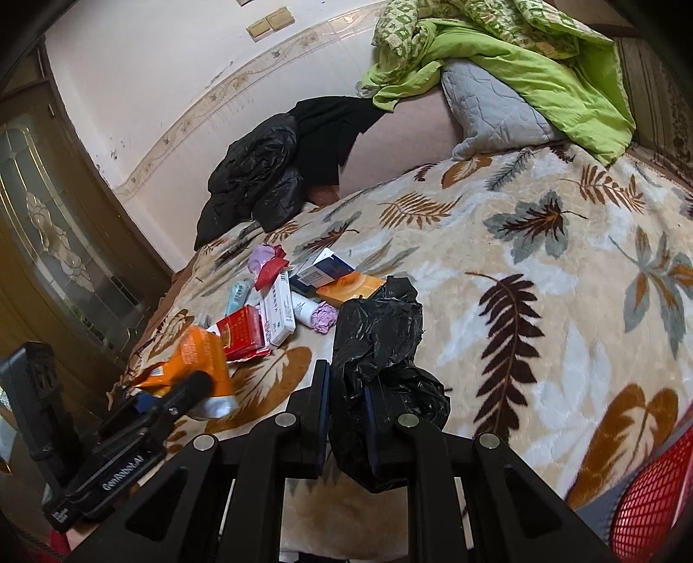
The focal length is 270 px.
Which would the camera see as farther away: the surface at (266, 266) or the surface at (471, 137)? surface at (471, 137)
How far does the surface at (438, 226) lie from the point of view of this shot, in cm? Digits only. 35.8
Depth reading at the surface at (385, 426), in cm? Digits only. 7.5
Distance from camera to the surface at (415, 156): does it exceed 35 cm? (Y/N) Y
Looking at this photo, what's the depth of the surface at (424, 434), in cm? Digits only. 6.8
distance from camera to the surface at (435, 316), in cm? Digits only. 24.5
